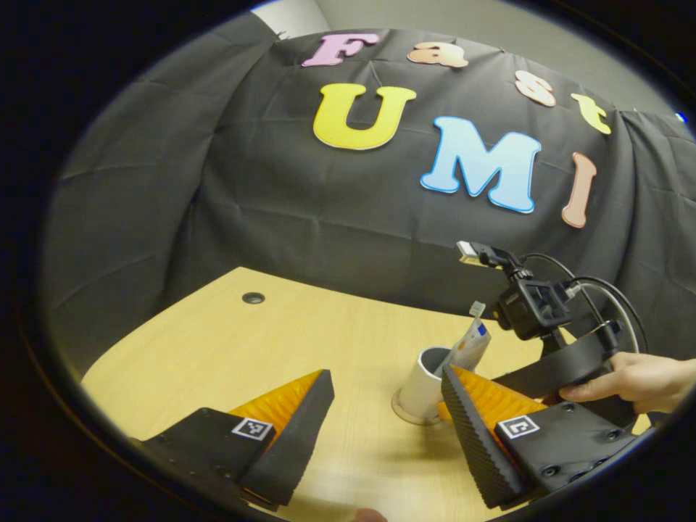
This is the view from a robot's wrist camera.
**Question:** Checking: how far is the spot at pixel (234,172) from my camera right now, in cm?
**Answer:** 78.0 cm from the camera.

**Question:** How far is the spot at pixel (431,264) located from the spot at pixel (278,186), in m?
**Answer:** That's roughly 0.618 m.

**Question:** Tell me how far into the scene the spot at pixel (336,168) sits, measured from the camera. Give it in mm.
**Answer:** About 720 mm.

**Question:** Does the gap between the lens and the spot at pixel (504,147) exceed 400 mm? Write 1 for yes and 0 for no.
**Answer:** 1

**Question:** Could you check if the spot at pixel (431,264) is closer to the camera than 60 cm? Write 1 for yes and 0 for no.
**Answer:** 0

